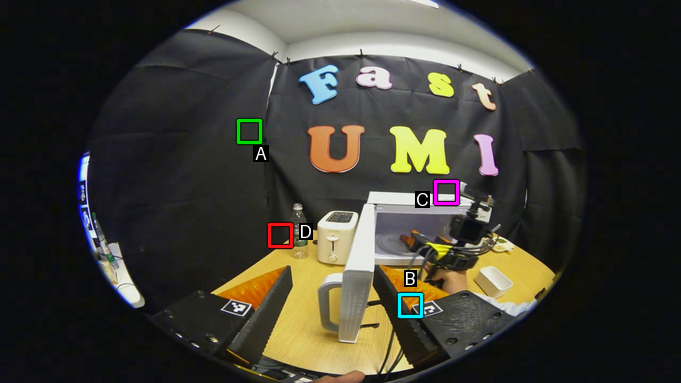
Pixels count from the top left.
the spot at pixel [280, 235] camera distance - 91.8 centimeters
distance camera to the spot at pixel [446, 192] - 81.0 centimeters
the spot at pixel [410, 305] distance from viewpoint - 7.5 centimeters
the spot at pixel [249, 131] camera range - 71.4 centimeters
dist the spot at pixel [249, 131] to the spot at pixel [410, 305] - 91.0 centimeters
